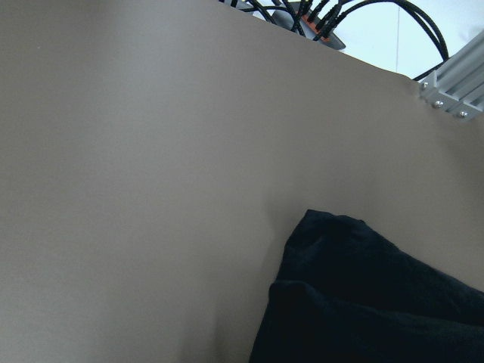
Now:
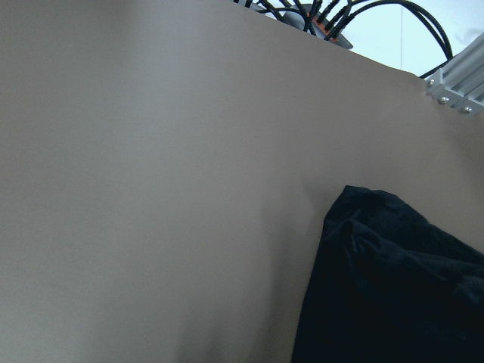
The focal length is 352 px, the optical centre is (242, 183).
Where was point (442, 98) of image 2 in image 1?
[436, 102]
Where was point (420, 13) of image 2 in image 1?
[414, 12]
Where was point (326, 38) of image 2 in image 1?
[316, 38]
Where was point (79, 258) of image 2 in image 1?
[38, 278]
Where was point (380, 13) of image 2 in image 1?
[372, 12]
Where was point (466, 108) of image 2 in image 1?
[461, 113]
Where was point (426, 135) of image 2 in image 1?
[418, 141]
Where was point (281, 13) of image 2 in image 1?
[270, 11]
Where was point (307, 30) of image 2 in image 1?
[295, 30]
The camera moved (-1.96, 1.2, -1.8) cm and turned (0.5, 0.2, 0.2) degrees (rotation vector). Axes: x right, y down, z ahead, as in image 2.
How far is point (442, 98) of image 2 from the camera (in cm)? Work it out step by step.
Match in image 1: (436, 102)
Lens distortion: small
With the camera's turn undone = (436, 102) rotated by (-0.5, -0.2, -0.2) degrees = (434, 105)
Shift in x = 434 - 442 = -8 px, too small to triangulate
Depth by eye ≈ 40.7 cm
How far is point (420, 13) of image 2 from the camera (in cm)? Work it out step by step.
Match in image 1: (414, 12)
Lens distortion: small
With the camera's turn undone = (414, 12) rotated by (-0.5, -0.2, -0.2) degrees = (411, 15)
Shift in x = 411 - 420 = -9 px, too small to triangulate
Depth by eye ≈ 45.6 cm
